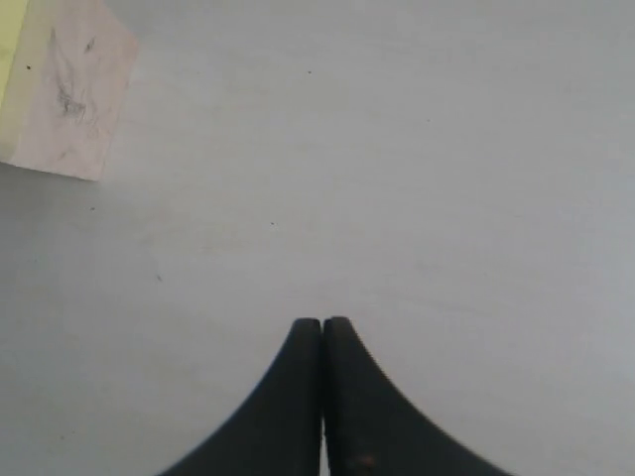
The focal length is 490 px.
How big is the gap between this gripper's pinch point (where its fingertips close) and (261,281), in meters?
0.148

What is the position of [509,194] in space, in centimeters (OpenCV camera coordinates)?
(10.5, -1.3, 26.7)

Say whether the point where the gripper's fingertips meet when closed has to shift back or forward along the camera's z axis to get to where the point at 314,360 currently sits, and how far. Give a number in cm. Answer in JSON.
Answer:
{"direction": "back", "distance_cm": 2.6}

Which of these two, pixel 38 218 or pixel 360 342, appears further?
pixel 38 218

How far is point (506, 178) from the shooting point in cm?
26.8

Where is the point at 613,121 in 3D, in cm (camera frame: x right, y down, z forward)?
(16.2, -5.3, 26.9)

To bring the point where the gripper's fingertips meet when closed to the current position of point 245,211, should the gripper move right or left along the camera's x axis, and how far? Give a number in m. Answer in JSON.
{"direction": "left", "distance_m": 0.040}

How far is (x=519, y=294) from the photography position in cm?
26.7

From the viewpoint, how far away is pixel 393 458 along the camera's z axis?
0.209 feet

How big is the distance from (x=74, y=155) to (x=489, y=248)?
215mm

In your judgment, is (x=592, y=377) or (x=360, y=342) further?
(x=592, y=377)

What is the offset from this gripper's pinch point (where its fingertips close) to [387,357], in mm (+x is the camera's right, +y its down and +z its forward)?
(37, 42, 146)

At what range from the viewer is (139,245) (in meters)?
0.265

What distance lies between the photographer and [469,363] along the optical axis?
0.266 m

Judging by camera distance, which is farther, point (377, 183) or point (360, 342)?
point (377, 183)

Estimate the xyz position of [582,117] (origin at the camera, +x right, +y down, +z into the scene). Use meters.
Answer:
(0.145, -0.055, 0.269)

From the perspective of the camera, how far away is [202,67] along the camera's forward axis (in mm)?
266

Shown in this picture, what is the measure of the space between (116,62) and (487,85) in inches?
7.64

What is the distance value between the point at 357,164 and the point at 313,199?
31 mm

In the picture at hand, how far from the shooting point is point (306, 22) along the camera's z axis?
267 mm

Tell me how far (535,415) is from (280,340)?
0.143 metres

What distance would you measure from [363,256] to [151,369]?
129mm

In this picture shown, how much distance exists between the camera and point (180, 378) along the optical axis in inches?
10.41

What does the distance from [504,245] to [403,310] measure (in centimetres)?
6.6

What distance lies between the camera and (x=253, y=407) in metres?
0.078
